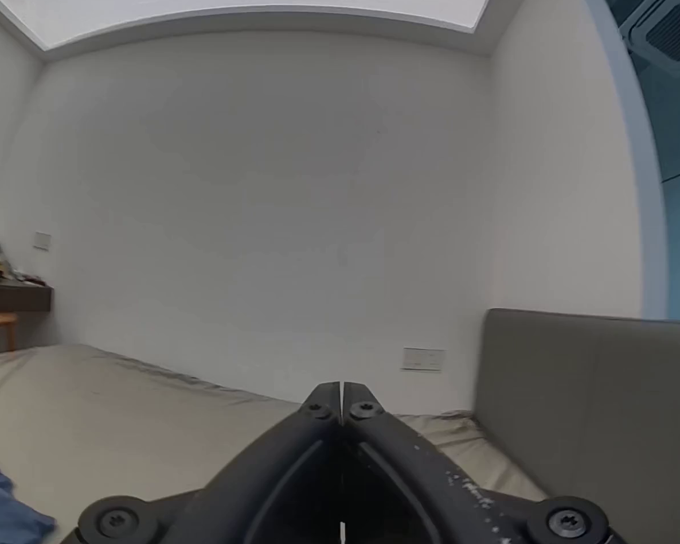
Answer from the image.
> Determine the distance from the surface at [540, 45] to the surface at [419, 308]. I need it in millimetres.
1221 millimetres
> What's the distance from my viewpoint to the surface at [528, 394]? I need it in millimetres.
845 millimetres
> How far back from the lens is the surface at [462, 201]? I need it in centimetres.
136.7 centimetres
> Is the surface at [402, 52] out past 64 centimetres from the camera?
Yes
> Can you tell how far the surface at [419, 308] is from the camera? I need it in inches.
52.7 inches
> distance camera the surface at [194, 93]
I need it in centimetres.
143.0 centimetres
